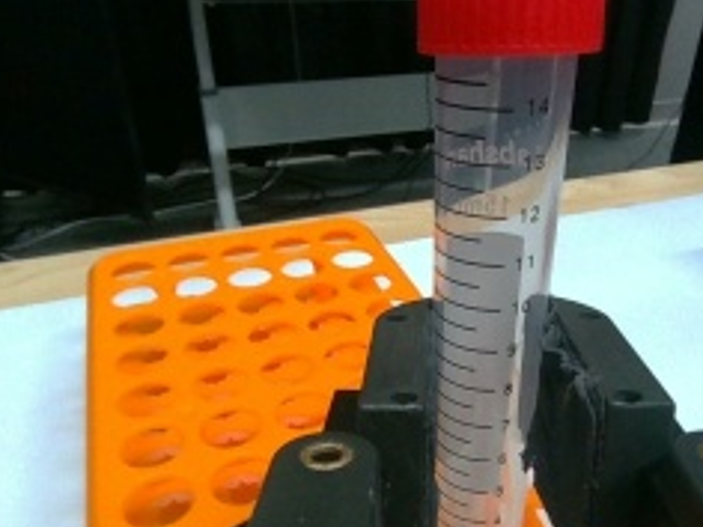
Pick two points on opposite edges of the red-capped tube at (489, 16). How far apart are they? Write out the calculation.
True span ≈ 1.8 cm
Opposite edges: (418, 16), (603, 16)
Apparent span = 603 − 418 = 185 px
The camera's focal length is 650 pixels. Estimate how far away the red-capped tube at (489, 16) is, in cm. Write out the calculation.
Distance from the camera = focal length × true span / apparent span = 650 × 1.8 / 185 = 6.3 cm
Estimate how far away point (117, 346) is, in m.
0.23
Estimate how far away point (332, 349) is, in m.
0.23
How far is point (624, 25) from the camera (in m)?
2.28
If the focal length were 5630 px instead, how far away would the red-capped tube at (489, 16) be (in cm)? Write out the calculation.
Distance from the camera = focal length × true span / apparent span = 5630 × 1.8 / 185 = 54.8 cm
